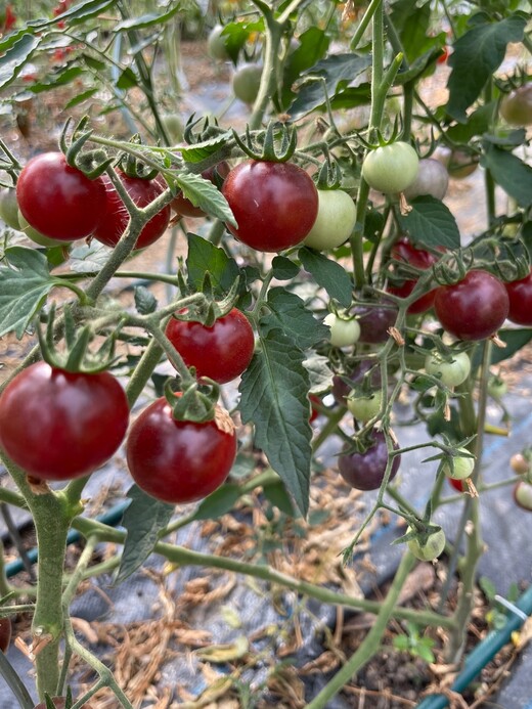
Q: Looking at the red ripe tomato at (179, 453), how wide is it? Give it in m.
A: approximately 0.04 metres
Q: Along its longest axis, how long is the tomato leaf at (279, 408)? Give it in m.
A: approximately 0.07 metres
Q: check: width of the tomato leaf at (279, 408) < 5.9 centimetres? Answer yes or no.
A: yes
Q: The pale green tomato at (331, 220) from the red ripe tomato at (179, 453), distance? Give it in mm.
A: approximately 111 millimetres
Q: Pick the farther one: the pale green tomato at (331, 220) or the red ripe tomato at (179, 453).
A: the pale green tomato
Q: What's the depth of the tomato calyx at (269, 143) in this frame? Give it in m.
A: approximately 0.30 metres
